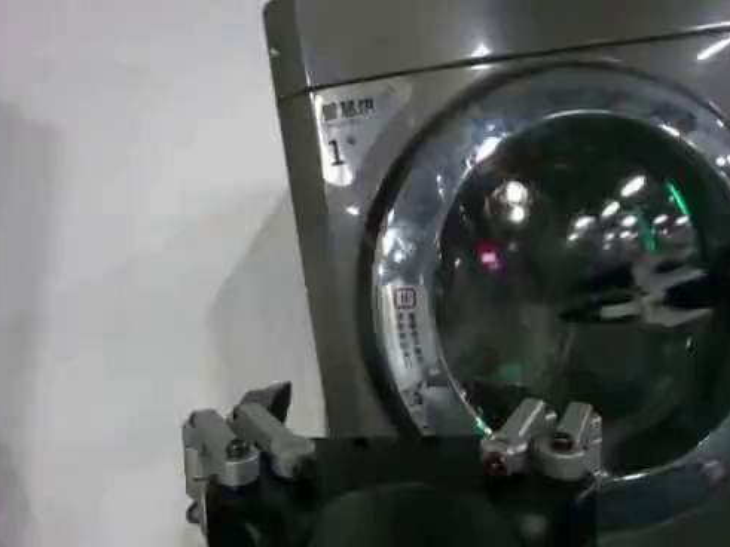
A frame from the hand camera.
### Assess if the spot at pixel (240, 335) is at a larger distance from the camera than the spot at pixel (397, 115). Reply YES or NO.
YES.

### Give an estimate of the distance between the spot at pixel (240, 335) and the spot at pixel (397, 115).
98.9cm.

### I'm trying to figure out if the spot at pixel (506, 182) or the spot at pixel (152, 162) is closer to the camera. Which?
The spot at pixel (506, 182).

### Which one's further back, the spot at pixel (604, 72) or the spot at pixel (644, 292)?
The spot at pixel (604, 72).

### What distance is the spot at pixel (311, 82) from the camera at?
60.5cm.

